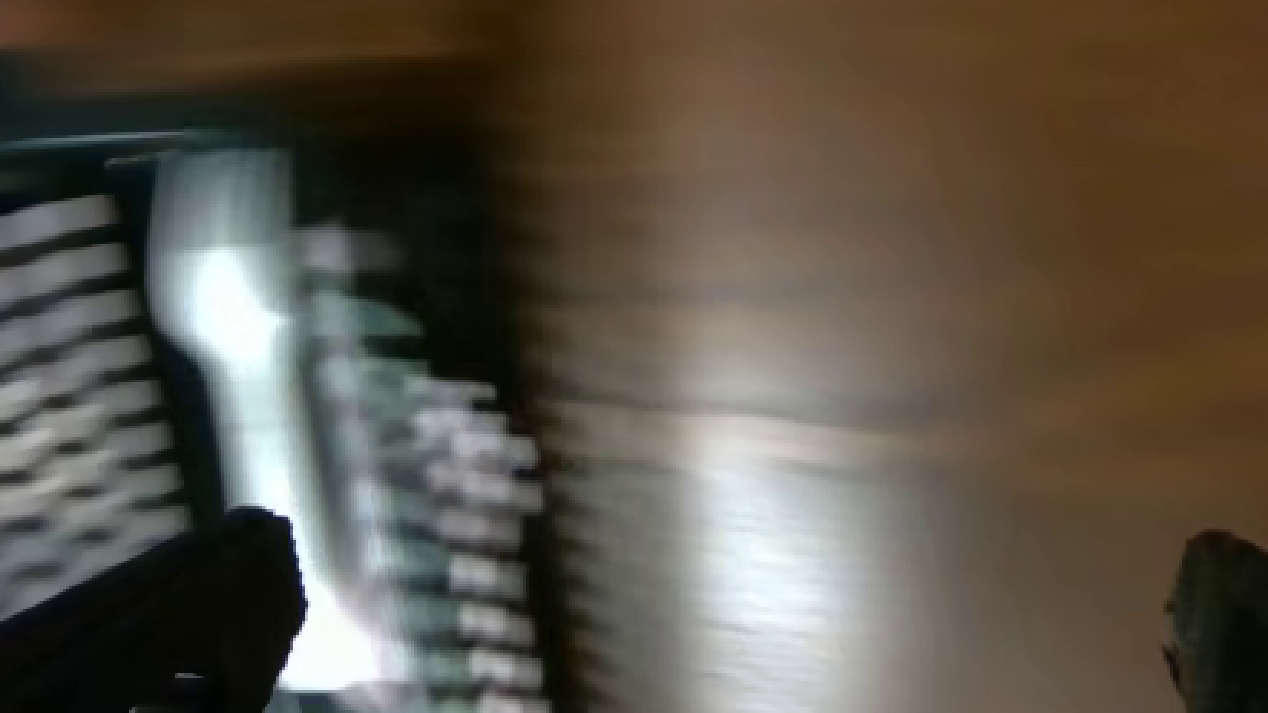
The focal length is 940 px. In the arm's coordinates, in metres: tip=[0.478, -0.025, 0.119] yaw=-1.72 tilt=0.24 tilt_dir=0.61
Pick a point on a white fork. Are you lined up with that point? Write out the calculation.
White fork: pixel (222, 225)
Where the gripper would land: (823, 267)
Gap right in the picture ≈ -0.157 m
Gap up in the picture ≈ 0.003 m
Picture right, in the arm's axes = (cos(yaw), sin(yaw)) = (cos(-1.72), sin(-1.72)) = (-0.149, -0.989)
Picture up, in the arm's axes = (-sin(yaw), cos(yaw)) = (0.989, -0.149)
Move = gap right · picture right + gap up · picture up = -0.157 · (-0.149, -0.989) + 0.003 · (0.989, -0.149) = (0.026, 0.155) m
New position = tip + move = (0.478, -0.025) + (0.026, 0.155) = (0.504, 0.130) m
Length of the move = √(0.026² + 0.155²) = 0.157 m
Lined up (within 0.02 m)? 0.157 ≥ 0.02, so no
